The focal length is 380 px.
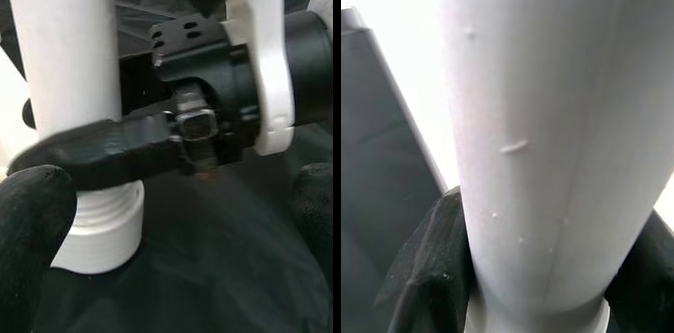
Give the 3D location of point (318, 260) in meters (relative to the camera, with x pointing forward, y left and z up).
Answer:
(0.091, -0.035, -0.022)

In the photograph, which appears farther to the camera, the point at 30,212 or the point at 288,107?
the point at 288,107

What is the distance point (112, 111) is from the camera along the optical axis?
155mm

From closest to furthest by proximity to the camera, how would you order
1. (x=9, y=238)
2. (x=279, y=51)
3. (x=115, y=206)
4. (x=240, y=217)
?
(x=9, y=238) < (x=279, y=51) < (x=115, y=206) < (x=240, y=217)

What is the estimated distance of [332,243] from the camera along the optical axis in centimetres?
8.3

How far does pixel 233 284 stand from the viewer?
21.7 cm

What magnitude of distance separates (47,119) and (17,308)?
9.6 centimetres

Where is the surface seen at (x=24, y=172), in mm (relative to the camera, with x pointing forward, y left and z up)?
(87, 33, -1)

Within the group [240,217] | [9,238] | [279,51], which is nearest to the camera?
[9,238]

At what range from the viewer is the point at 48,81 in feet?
0.464

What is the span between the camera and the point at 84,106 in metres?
0.146

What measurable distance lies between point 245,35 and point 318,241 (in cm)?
7.6

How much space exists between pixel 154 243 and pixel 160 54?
5.19 inches

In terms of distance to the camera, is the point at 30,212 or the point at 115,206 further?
the point at 115,206

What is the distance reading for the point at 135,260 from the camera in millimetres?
228

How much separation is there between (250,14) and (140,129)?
54 millimetres

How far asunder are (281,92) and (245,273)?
0.125 meters

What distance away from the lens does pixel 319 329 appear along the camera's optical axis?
0.202 meters

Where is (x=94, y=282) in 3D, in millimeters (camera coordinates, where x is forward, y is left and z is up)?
(215, 41, -65)

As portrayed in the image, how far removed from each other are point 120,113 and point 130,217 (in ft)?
0.210

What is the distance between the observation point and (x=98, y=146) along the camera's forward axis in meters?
0.141

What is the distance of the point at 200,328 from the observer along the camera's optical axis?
7.78 inches

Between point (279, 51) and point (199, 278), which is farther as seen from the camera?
point (199, 278)
